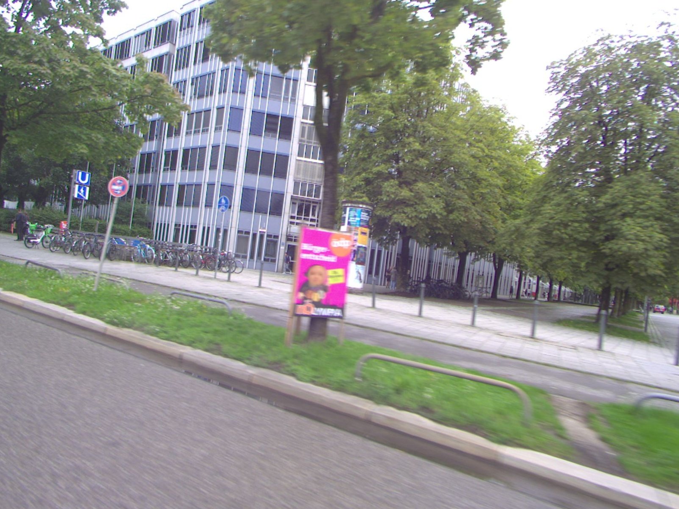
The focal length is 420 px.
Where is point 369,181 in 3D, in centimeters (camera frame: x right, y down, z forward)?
(159, -374, 2252)

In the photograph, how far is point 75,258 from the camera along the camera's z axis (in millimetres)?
18882

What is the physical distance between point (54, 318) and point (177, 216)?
32.3 meters

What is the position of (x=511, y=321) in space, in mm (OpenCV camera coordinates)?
(6188, 2348, 15246)

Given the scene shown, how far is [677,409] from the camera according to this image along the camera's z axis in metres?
5.64

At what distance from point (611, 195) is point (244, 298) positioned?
44.8 ft

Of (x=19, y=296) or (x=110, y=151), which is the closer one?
(x=19, y=296)

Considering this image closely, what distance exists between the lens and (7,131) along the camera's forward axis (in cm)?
1177

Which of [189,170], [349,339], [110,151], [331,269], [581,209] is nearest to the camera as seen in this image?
[331,269]

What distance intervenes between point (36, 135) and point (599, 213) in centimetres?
2059

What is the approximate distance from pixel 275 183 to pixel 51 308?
28.4 meters

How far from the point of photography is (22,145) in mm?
10554

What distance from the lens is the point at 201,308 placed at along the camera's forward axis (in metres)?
7.95

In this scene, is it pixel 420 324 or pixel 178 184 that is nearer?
pixel 420 324

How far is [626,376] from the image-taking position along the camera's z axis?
7.31m

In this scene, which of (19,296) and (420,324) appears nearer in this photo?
(19,296)

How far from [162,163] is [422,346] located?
37.9 meters

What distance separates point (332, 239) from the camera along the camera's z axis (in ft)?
19.8

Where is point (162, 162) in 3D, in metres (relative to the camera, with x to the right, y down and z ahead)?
(-16.81, -8.40, 39.54)

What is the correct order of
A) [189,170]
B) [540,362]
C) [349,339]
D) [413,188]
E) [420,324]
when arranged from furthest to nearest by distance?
[189,170] > [413,188] > [420,324] > [540,362] > [349,339]

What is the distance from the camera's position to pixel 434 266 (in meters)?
45.2

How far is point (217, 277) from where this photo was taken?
17.6 m

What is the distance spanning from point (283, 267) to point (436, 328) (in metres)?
27.3
